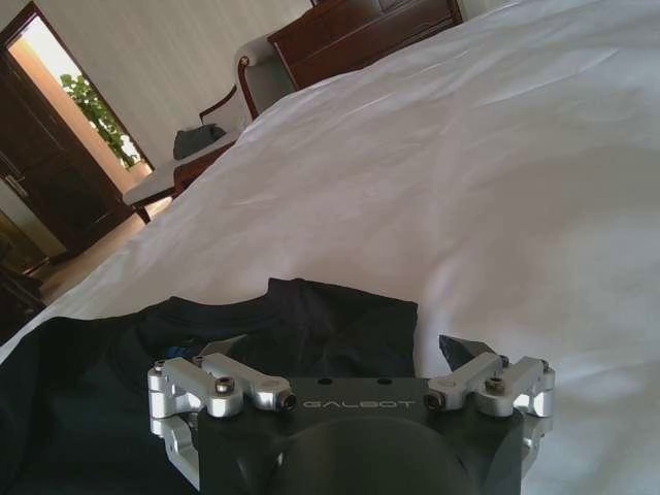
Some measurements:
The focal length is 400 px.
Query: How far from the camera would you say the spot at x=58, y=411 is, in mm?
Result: Around 322 mm.
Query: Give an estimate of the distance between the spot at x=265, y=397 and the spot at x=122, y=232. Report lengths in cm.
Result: Around 464 cm.
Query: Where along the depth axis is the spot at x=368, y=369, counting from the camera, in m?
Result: Around 0.22 m.
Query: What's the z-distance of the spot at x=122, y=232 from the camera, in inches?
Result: Around 167 in.
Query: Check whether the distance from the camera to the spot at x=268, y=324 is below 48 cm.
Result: Yes.
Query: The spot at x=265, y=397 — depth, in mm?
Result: Around 120 mm.
